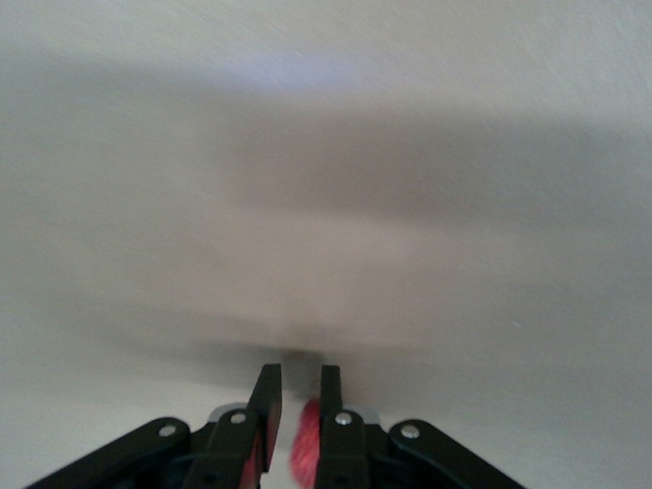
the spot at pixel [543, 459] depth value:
179 mm
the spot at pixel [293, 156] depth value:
132 mm
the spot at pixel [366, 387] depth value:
168 mm
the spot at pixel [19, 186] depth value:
140 mm
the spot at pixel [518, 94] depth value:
121 mm
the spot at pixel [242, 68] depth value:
122 mm
